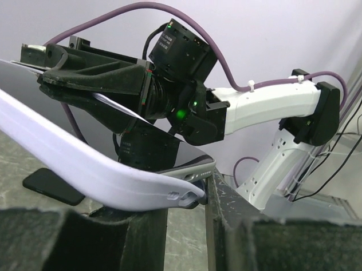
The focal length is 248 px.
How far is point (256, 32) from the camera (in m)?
0.684
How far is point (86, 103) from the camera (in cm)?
16.2
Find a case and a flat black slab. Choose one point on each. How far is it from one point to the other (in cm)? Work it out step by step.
Case: at (60, 155), depth ≈ 7.1 cm
Flat black slab: at (51, 185), depth ≈ 62.0 cm
Gap across the image ≈ 35.2 cm
Depth gap = 62.0 - 7.1 = 54.9 cm
Total distance = sqrt(gap across the image^2 + depth gap^2) = sqrt(35.2^2 + 54.9^2) = 65.2 cm
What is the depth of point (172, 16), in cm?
65.0
